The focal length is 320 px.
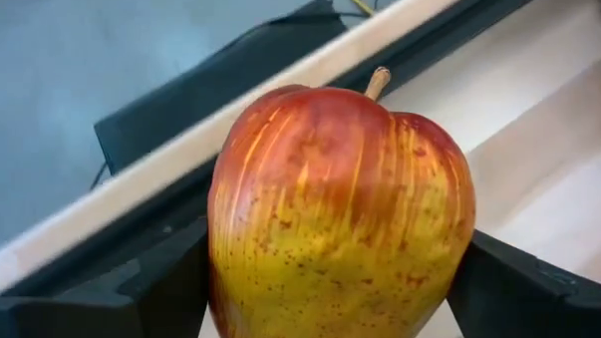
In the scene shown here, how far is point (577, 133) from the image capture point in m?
0.181

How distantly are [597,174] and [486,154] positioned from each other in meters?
0.064

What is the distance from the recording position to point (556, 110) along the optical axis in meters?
0.182

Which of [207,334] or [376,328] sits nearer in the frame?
[376,328]

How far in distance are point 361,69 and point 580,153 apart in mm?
133

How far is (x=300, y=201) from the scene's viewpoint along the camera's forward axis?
67 millimetres

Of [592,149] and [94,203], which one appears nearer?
[94,203]

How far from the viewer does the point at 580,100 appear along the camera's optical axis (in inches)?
7.22

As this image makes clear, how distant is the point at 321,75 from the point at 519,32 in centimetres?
12.2

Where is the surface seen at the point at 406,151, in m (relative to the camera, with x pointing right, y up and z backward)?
(0.023, 0.004, -0.072)

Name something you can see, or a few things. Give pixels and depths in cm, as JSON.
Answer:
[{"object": "apple", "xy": [339, 217], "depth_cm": 6.7}]

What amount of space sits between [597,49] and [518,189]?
97 mm

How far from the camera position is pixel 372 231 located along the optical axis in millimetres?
68

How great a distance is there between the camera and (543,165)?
0.177m

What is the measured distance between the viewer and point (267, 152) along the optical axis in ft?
0.237

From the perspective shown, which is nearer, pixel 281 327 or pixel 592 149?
pixel 281 327

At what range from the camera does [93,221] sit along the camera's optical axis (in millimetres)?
145

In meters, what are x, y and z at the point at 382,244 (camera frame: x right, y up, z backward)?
(0.017, -0.016, -0.069)
